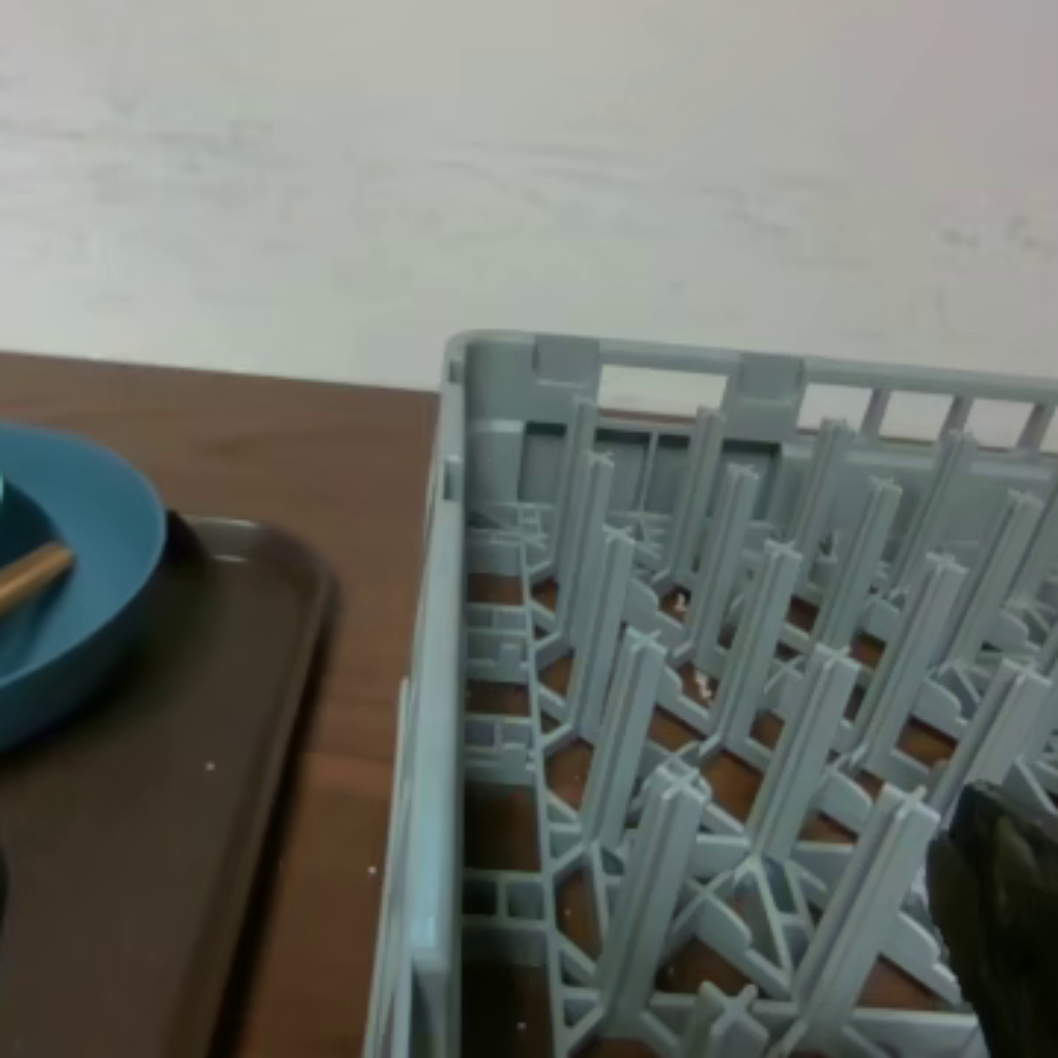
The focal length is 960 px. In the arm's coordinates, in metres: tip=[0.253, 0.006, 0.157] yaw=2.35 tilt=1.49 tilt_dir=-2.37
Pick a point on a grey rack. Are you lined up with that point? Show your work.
Grey rack: pixel (844, 677)
Going straight down, the gripper lands: below the image
Error right in the image ≈ 0.111 m
Error up in the image ≈ 0.141 m
Image right, in the arm's axes = (cos(yaw), sin(yaw)) = (cos(2.35), sin(2.35)) = (-0.703, 0.711)
Image up, in the arm's axes = (-sin(yaw), cos(yaw)) = (-0.711, -0.703)
Move = error right × image right + error up × image up = 0.111 × (-0.703, 0.711) + 0.141 × (-0.711, -0.703) = (-0.178, -0.020) m
Goal = tip + move = (0.253, 0.006) + (-0.178, -0.020) = (0.075, -0.014) m
Length of the move = √((-0.178)² + (-0.020)²) = 0.179 m
Lined up (within 0.02 m)? 0.179 ≥ 0.02, so no
